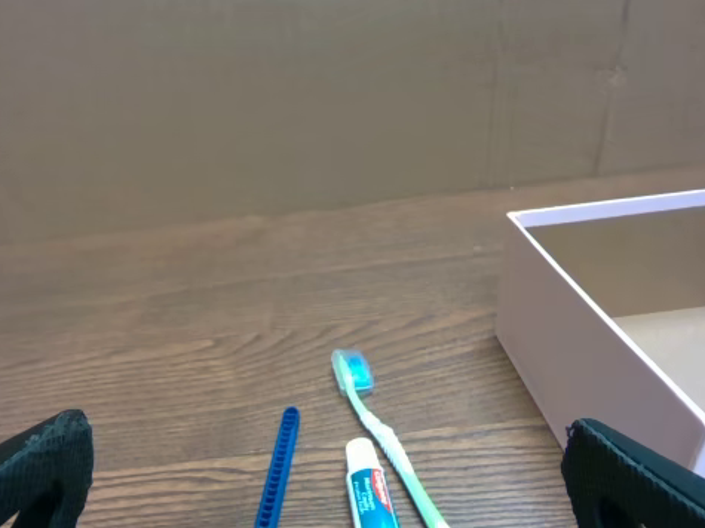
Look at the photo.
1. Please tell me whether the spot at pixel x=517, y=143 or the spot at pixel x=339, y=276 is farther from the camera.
spot at pixel x=517, y=143
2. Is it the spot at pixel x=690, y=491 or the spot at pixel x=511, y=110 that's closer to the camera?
spot at pixel x=690, y=491
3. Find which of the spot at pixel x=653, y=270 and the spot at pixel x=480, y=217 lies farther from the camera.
spot at pixel x=480, y=217
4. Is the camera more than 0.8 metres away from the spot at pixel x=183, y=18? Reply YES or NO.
NO
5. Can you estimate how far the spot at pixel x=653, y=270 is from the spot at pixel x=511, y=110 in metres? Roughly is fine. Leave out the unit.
0.29
